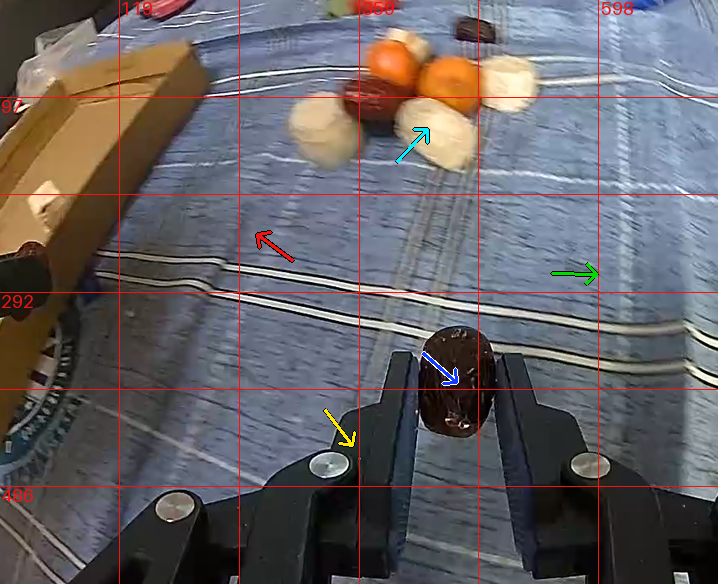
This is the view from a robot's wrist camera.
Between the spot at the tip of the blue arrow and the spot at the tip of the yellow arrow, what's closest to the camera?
the spot at the tip of the yellow arrow
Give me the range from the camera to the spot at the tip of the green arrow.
approximately 0.176 m
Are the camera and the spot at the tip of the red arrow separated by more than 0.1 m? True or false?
true
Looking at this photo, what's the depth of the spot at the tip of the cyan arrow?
approximately 0.217 m
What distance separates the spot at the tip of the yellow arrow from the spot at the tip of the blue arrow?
approximately 0.036 m
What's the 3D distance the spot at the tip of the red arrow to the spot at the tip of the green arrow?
approximately 0.157 m
